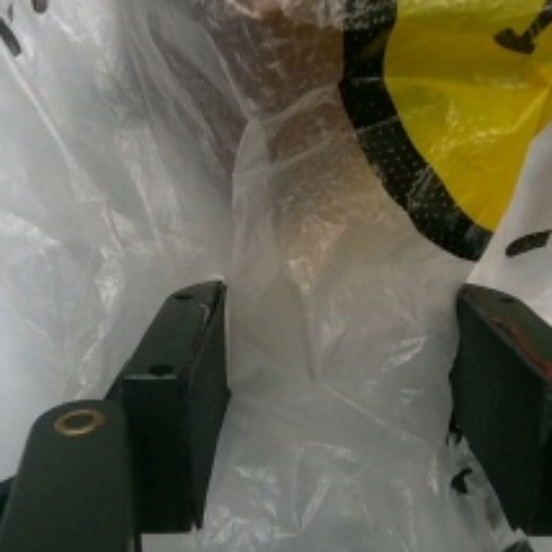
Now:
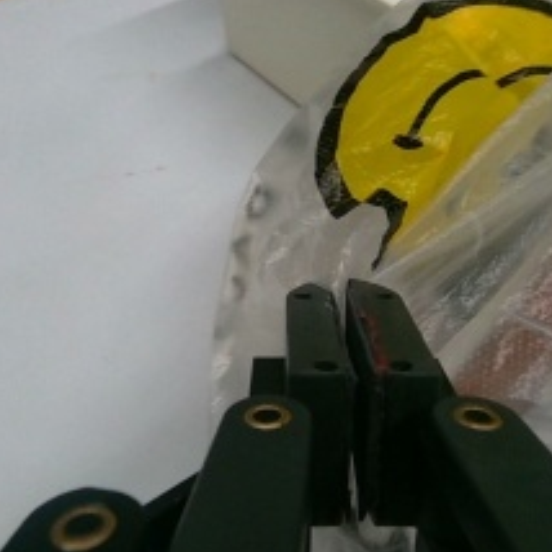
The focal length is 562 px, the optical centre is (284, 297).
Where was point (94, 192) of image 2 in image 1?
out of view
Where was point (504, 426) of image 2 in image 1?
on the gripper
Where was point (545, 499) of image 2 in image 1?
on the gripper
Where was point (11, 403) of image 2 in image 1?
out of view
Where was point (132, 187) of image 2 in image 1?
out of view
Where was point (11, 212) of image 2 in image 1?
out of view
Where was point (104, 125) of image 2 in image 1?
out of view
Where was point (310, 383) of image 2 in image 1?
on the gripper
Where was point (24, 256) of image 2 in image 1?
out of view
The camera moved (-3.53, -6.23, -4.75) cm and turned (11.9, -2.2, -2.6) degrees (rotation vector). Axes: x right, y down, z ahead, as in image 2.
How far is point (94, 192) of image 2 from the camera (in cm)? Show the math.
Same point in image 1: out of view, so can't triangulate
Depth by eye ≈ 24.6 cm
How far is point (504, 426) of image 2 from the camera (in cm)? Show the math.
Same point in image 1: it moves with the camera, so can't triangulate
Depth by eye ≈ 7.0 cm
